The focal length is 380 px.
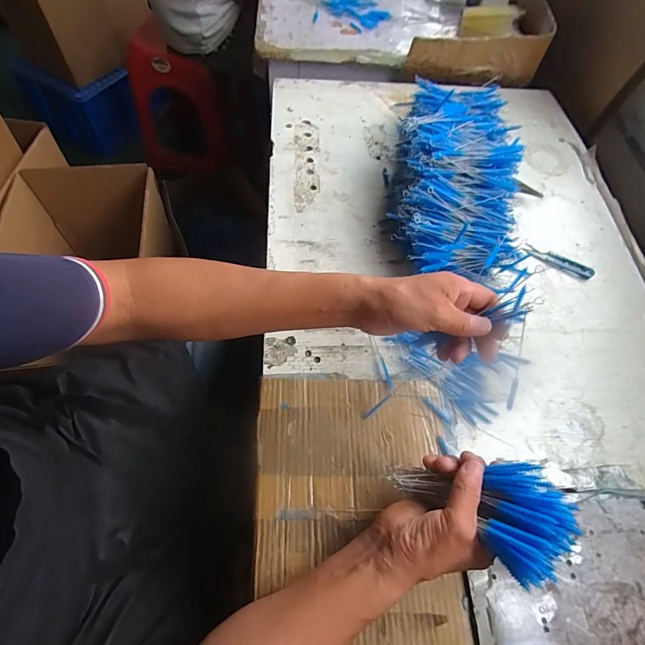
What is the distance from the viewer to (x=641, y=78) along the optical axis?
2.481 feet

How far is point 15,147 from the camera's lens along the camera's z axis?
0.922m

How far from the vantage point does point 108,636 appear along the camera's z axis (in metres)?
0.387

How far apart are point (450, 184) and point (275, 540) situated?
503 millimetres

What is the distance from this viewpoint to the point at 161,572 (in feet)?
1.483

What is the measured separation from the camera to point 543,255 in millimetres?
622

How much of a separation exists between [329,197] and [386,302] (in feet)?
1.141

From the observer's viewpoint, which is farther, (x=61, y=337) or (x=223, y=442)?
(x=223, y=442)

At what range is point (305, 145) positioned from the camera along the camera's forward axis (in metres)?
0.704

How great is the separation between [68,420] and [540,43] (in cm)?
111.9

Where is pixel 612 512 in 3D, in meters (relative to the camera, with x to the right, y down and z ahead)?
(0.318, 0.210, 0.427)

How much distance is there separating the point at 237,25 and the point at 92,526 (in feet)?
4.399

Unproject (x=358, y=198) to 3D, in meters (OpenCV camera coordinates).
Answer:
(0.060, -0.209, 0.648)

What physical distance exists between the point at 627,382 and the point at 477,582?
340 millimetres

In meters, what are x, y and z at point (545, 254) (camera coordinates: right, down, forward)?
(0.352, -0.107, 0.623)

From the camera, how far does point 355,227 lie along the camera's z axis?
0.613m

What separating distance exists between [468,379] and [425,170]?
29.9 cm

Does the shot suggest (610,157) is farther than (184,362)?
Yes

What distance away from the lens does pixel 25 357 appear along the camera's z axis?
284mm

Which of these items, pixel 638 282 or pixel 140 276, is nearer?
pixel 140 276

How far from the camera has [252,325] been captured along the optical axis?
0.384 m

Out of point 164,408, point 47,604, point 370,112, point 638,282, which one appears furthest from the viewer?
point 370,112

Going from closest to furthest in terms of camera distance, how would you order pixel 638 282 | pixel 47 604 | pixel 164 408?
1. pixel 47 604
2. pixel 164 408
3. pixel 638 282
